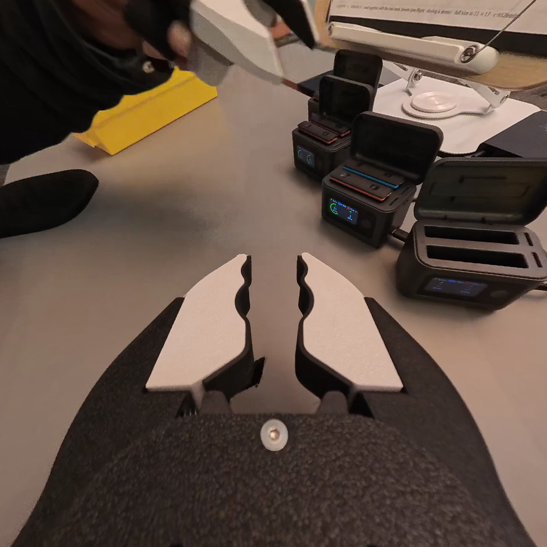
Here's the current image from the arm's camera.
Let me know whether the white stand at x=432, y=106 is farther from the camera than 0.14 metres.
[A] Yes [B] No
[A]

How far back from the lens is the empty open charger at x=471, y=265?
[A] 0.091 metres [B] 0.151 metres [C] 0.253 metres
[B]

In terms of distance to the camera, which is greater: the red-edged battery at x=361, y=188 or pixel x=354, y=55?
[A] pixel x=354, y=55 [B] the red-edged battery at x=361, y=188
[A]

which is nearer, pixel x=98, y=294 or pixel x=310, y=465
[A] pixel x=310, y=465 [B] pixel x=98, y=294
[A]

